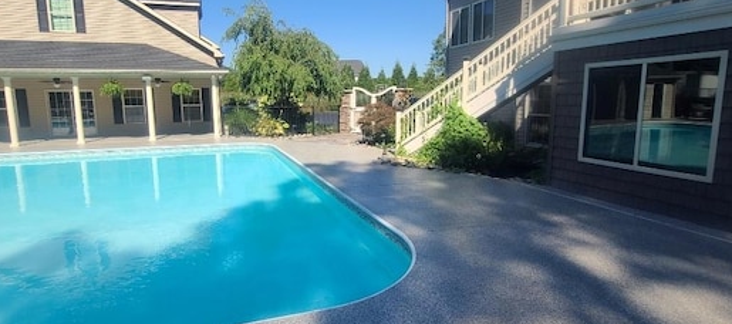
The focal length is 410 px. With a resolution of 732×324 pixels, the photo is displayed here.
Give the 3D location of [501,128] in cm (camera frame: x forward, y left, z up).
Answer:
(1138, -361, 91)

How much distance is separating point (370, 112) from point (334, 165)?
15.9 feet

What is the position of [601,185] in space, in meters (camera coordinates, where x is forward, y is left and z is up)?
(7.07, -3.84, -0.37)

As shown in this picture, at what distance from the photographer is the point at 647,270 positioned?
432 cm

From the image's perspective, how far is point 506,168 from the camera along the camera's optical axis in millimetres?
10188

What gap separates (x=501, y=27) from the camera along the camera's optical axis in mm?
13625

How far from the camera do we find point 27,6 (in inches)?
612

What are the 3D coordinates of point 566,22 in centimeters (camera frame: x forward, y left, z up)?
(767, -361, 255)

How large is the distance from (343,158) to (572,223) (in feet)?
24.2

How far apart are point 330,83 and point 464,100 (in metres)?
10.2

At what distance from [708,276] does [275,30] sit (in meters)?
18.1

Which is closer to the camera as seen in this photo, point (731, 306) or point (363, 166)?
point (731, 306)

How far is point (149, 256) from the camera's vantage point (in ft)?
19.2

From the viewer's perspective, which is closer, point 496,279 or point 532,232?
point 496,279

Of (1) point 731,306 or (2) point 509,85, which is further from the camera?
(2) point 509,85

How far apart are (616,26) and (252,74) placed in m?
14.6

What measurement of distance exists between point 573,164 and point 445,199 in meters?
2.39

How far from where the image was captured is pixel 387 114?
579 inches

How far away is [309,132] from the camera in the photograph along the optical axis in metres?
20.1

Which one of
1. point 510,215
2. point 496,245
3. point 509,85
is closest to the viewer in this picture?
point 496,245

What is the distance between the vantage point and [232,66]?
18.5 meters

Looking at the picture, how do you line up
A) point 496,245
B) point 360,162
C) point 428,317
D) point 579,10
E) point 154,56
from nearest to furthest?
point 428,317 → point 496,245 → point 579,10 → point 360,162 → point 154,56

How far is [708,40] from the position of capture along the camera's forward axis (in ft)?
18.2
